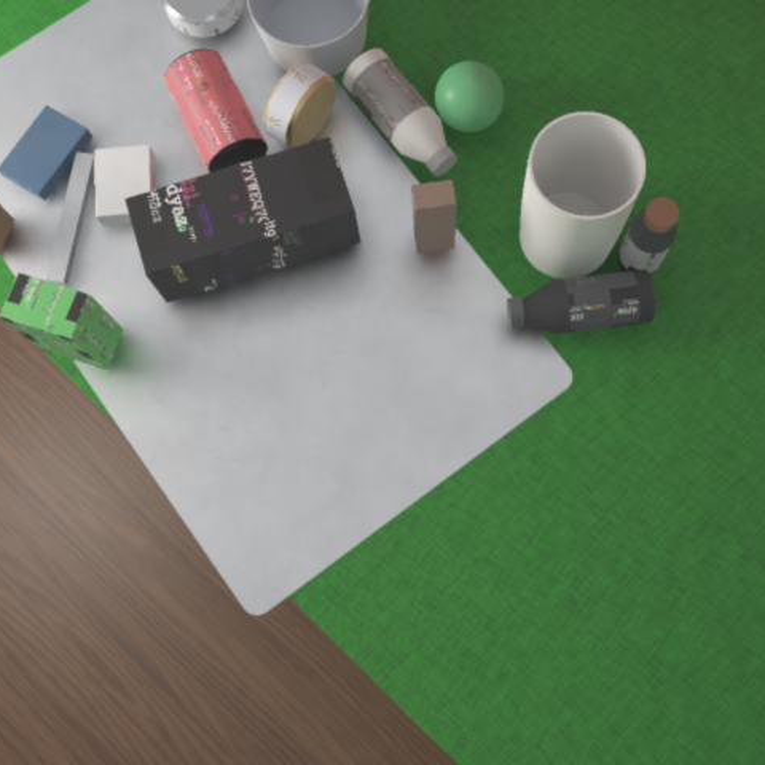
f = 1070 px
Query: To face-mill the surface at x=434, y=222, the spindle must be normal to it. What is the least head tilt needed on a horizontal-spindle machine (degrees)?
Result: 0°.
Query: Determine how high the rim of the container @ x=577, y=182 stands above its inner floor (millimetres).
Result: 159 millimeters.
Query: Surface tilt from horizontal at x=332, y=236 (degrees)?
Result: 90°.
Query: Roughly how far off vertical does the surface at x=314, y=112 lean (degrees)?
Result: 0°.
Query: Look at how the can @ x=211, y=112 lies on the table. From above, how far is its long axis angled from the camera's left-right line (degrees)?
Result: 64°.
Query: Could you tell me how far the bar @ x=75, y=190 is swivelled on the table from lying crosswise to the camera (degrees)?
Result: 81°.
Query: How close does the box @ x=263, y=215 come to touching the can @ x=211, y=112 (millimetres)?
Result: 24 millimeters.
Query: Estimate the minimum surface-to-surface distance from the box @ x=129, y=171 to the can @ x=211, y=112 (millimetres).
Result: 44 millimeters.
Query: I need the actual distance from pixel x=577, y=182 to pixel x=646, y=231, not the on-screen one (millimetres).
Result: 122 millimeters.
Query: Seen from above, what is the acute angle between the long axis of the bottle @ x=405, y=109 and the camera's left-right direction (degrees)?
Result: 53°.
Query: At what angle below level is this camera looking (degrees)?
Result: 75°.
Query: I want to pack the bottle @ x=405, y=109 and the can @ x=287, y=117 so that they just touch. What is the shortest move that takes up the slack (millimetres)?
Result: 12 millimeters.
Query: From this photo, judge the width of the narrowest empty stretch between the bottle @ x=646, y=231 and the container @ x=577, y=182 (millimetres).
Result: 6 millimeters.
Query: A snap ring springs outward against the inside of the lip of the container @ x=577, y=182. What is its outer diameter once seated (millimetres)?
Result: 99 millimeters.
